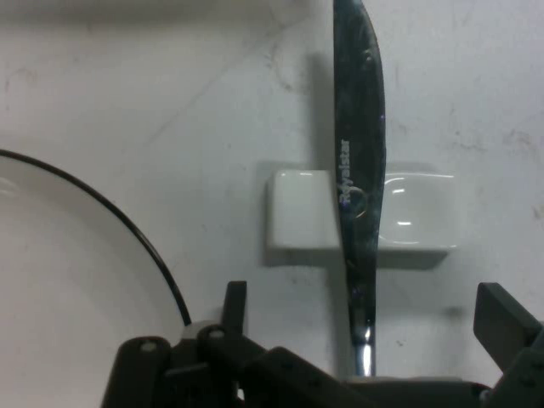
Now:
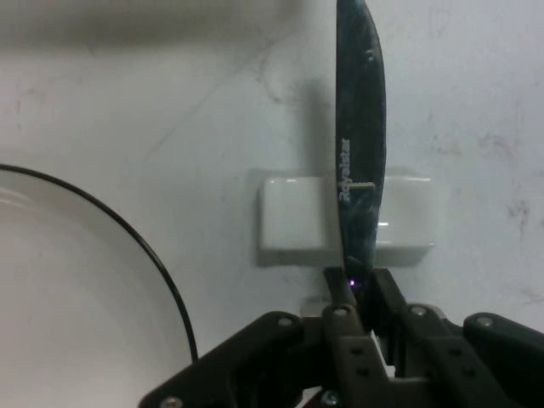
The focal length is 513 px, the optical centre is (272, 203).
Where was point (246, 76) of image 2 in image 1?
[255, 62]
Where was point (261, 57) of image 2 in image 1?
[272, 41]
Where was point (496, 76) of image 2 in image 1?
[523, 68]
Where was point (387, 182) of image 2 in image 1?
[406, 179]
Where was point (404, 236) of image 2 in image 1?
[424, 237]
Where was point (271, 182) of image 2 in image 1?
[282, 175]
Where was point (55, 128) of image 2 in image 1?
[48, 111]
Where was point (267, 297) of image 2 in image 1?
[273, 300]
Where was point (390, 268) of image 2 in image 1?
[408, 270]
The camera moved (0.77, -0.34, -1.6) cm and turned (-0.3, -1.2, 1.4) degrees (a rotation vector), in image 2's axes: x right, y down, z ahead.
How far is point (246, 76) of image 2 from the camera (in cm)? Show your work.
Same point in image 1: (255, 62)
Lens distortion: small
Without the rotation = (255, 62) rotated by (0.3, 1.2, -1.4) degrees = (262, 60)
Shift in x = 262 - 246 = 16 px
Pixels from centre = 262 - 272 = -10 px
Depth = (focal length · move right - pixels from centre · move ahead) / shift = (513 · 0.77 - (-10) · (-1.6)) / 16 = (395.01 - 16) / 16 = 379.01 / 16 = 23.7 cm
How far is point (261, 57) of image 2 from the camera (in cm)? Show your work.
Same point in image 1: (272, 41)
Lens distortion: small
Without the rotation = (272, 41) rotated by (0.3, 1.2, -1.4) degrees = (279, 38)
Shift in y = 38 - 57 = -19 px
Pixels from centre = 38 - 203 = -165 px
Depth = (focal length · move down - pixels from centre · move ahead) / shift = (513 · (-0.34) - (-165) · (-1.6)) / (-19) = (-174.42 - 264) / (-19) = -438.42 / (-19) = 23.1 cm
